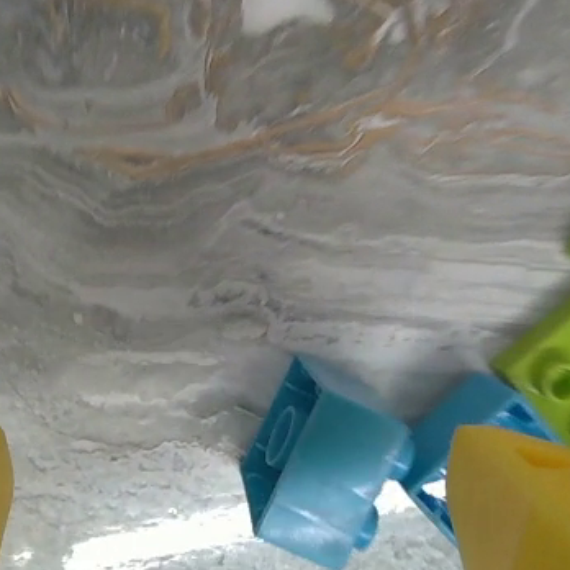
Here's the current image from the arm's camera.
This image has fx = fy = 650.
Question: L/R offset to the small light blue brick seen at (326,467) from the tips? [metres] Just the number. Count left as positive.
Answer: -0.02

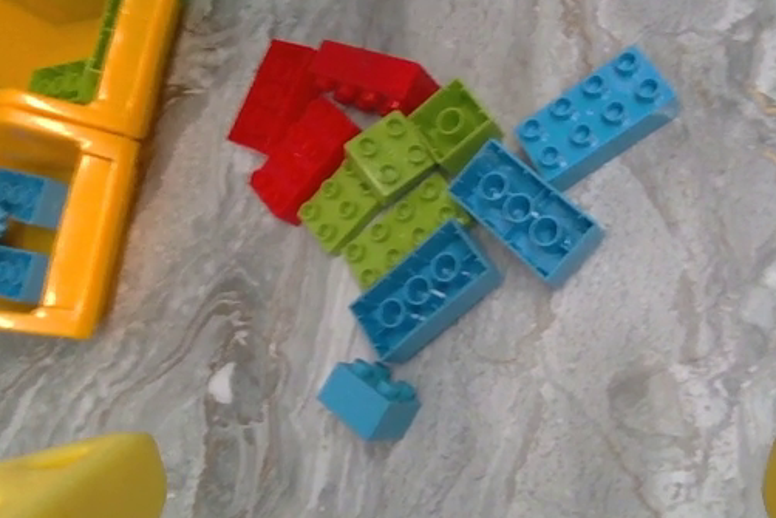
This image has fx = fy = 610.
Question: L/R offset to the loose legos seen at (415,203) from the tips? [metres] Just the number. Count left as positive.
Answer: +0.02

